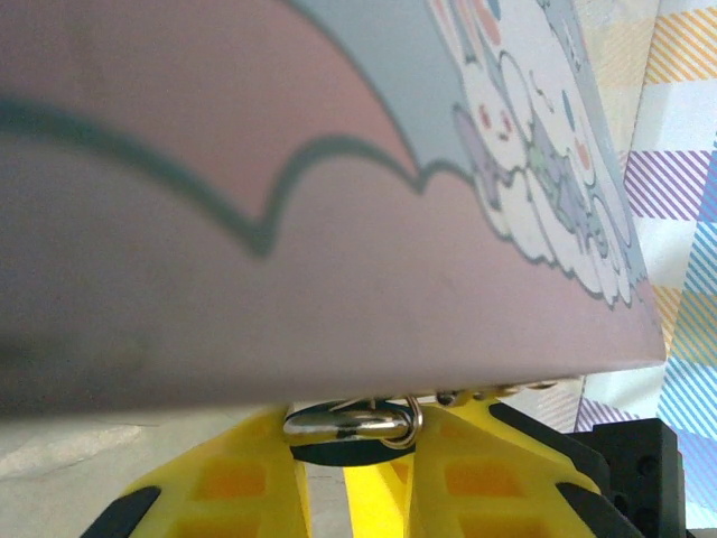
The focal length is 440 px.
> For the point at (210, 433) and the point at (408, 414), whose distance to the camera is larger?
the point at (210, 433)
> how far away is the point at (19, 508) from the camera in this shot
11.4 centimeters
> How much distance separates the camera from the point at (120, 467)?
13.2 centimeters
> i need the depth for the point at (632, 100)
50.6 centimeters
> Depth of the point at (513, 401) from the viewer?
39.4 centimeters
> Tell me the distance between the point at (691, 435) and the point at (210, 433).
64.5 centimeters
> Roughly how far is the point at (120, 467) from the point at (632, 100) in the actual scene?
60.2 centimeters
